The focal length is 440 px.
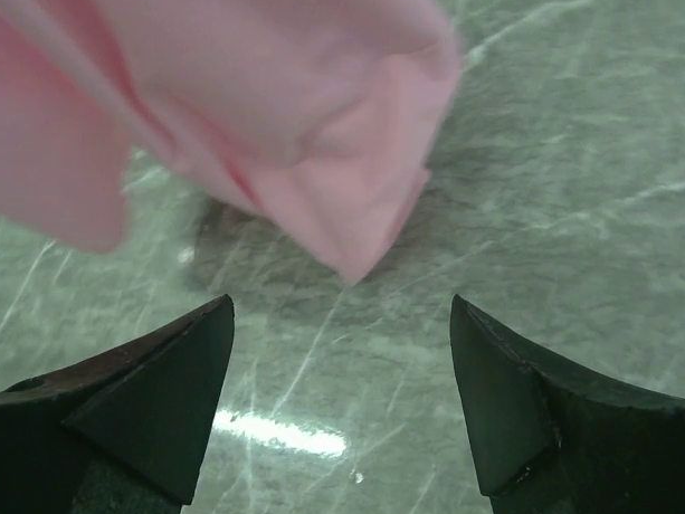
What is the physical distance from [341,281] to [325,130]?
149 millimetres

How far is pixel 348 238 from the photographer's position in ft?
0.968

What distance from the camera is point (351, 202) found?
27.8cm

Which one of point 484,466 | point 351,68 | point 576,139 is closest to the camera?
point 484,466

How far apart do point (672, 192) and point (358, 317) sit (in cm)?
25.8

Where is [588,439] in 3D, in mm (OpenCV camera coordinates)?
(34, 25, 59)

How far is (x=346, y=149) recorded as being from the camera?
0.259 metres

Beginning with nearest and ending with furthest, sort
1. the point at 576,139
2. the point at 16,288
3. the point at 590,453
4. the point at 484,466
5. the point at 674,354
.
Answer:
the point at 590,453, the point at 484,466, the point at 674,354, the point at 576,139, the point at 16,288

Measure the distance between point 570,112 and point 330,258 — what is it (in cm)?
23.1

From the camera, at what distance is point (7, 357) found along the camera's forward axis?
1.376 feet

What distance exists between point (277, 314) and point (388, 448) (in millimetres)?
137

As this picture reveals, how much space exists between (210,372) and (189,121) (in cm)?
15.3

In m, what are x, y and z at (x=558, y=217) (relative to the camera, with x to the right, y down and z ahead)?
(0.168, -0.031, 0.336)

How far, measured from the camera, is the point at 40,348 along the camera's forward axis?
1.356 ft

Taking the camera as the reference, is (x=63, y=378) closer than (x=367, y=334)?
Yes

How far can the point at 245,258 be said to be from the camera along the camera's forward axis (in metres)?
0.386

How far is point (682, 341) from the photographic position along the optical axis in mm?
300

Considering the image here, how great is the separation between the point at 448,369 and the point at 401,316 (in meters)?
0.053

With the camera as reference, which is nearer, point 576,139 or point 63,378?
point 63,378

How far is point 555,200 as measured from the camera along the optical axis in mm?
339

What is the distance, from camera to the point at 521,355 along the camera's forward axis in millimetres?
93

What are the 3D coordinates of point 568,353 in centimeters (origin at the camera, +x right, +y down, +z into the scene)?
(16.5, 7.1, 31.5)

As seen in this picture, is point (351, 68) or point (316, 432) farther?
point (316, 432)
